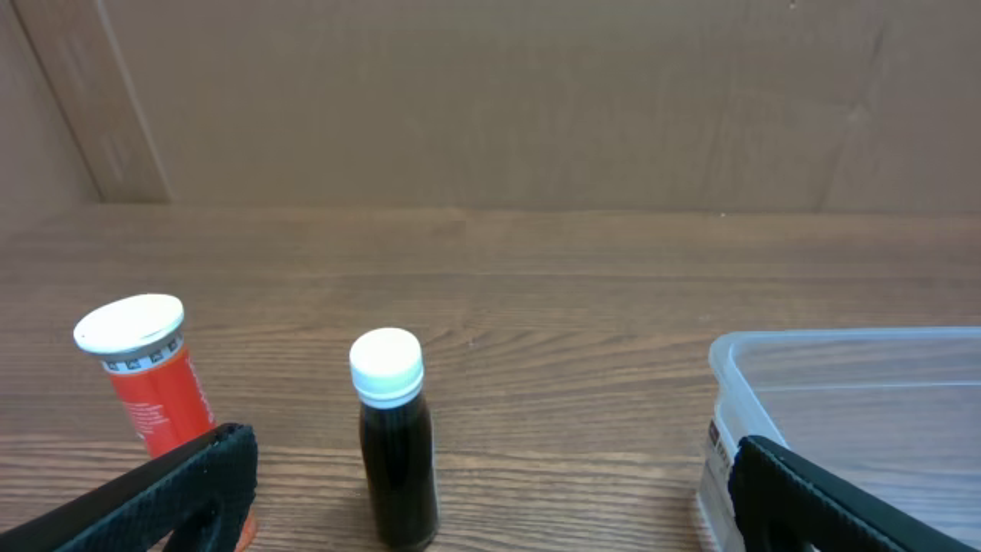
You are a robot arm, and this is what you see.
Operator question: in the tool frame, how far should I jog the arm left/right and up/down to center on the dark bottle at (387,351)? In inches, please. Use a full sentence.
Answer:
It's 1.7 inches to the left and 1.8 inches down.
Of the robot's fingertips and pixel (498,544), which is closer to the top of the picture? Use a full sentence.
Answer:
The robot's fingertips are nearer the top of the picture than pixel (498,544).
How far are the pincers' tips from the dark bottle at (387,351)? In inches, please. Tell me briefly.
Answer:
Distance from the fingertips to the dark bottle: 4.7 inches.
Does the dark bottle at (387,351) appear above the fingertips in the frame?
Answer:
Yes.
